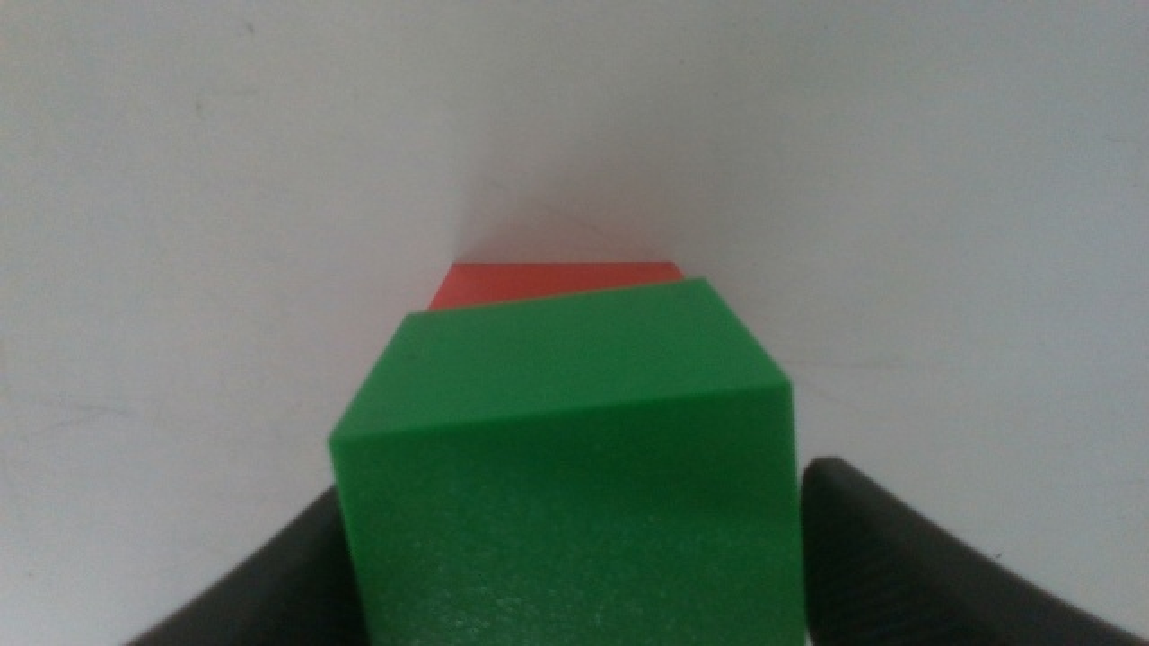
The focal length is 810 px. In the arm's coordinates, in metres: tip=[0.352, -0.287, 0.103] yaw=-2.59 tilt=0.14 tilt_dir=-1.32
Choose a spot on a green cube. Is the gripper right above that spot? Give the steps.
Green cube: at (566, 469)
Where the gripper would land: (608, 522)
Gap right in the picture ≈ -0.006 m
Gap up in the picture ≈ 0.019 m
Picture right, in the arm's axes = (cos(yaw), sin(yaw)) = (cos(-2.59), sin(-2.59)) = (-0.852, -0.524)
Picture up, in the arm's axes = (-sin(yaw), cos(yaw)) = (0.524, -0.852)
Move = gap right × picture right + gap up × picture up = -0.006 × (-0.852, -0.524) + 0.019 × (0.524, -0.852) = (0.015, -0.013) m
New position = tip + move = (0.352, -0.287) + (0.015, -0.013) = (0.367, -0.300) m
Distance to move = √(0.015² + (-0.013)²) = 0.01985 m
Lined up (within 0.02 m)? 0.01985 < 0.02, so yes
